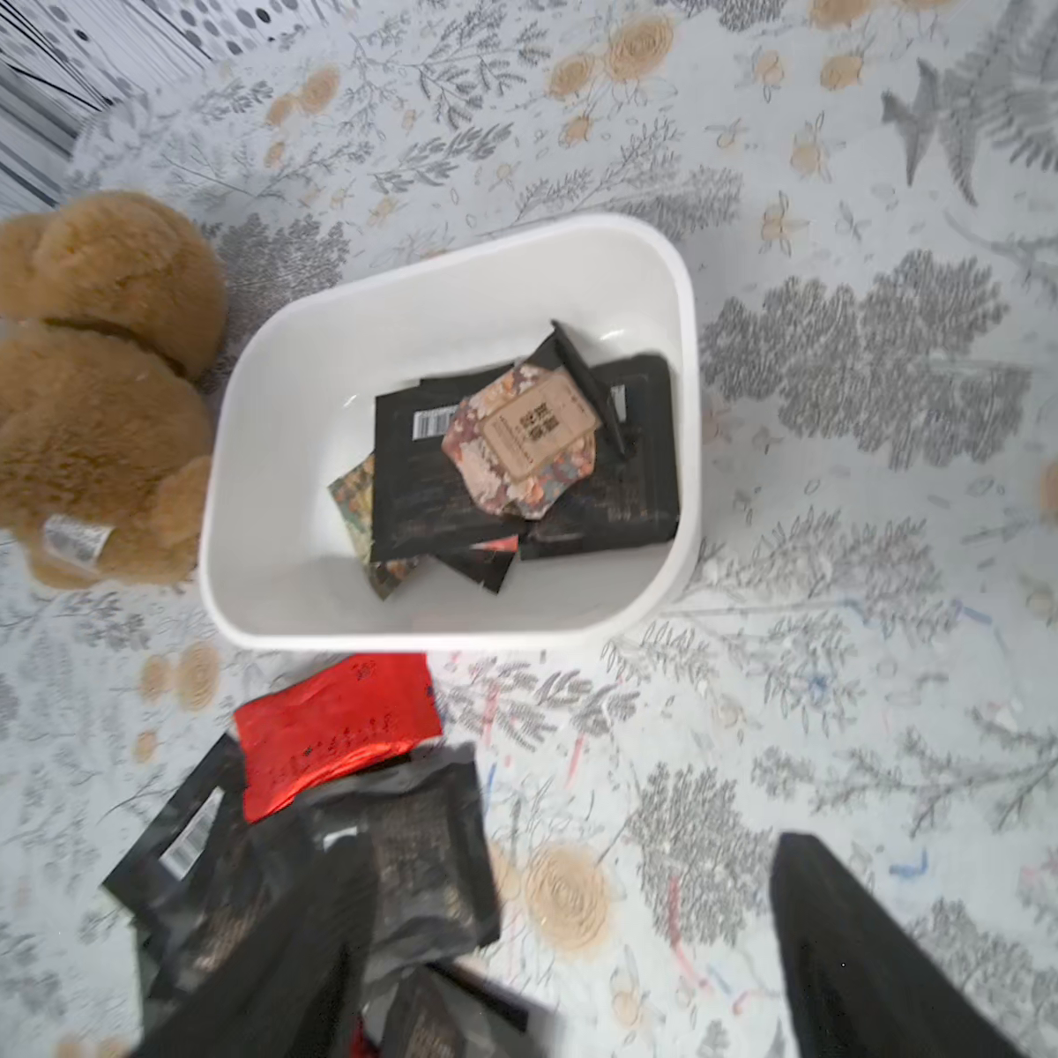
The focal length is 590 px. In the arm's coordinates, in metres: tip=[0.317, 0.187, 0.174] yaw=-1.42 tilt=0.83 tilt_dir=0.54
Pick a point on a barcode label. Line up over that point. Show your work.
Barcode label: pixel (185, 850)
Going straight down, the gripper lands at: (732, 781)
Gap right in the image: about -0.255 m
Gap up in the image: about -0.037 m
Image right, in the arm's axes = (cos(yaw), sin(yaw)) = (cos(-1.42), sin(-1.42)) = (0.150, -0.989)
Image up, in the arm's axes = (-sin(yaw), cos(yaw)) = (0.989, 0.150)
Move = gap right * image right + gap up * image up = -0.255 * (0.150, -0.989) + (-0.037) * (0.989, 0.150) = (-0.075, 0.247) m
New position = tip + move = (0.317, 0.187) + (-0.075, 0.247) = (0.242, 0.434) m
Length of the move = sqrt((-0.075)^2 + 0.247^2) = 0.258 m
Already lined up (within 0.02 m)? 0.258 >= 0.02, so no
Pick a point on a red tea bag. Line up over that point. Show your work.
Red tea bag: pixel (349, 718)
Going straight down, the gripper lands at: (732, 781)
Gap right in the image: about -0.175 m
Gap up in the image: about 0.021 m
Image right, in the arm's axes = (cos(yaw), sin(yaw)) = (cos(-1.42), sin(-1.42)) = (0.150, -0.989)
Image up, in the arm's axes = (-sin(yaw), cos(yaw)) = (0.989, 0.150)
Move = gap right * image right + gap up * image up = -0.175 * (0.150, -0.989) + 0.021 * (0.989, 0.150) = (-0.005, 0.176) m
New position = tip + move = (0.317, 0.187) + (-0.005, 0.176) = (0.312, 0.363) m
Length of the move = sqrt((-0.005)^2 + 0.176^2) = 0.176 m
Already lined up (within 0.02 m)? 0.176 >= 0.02, so no
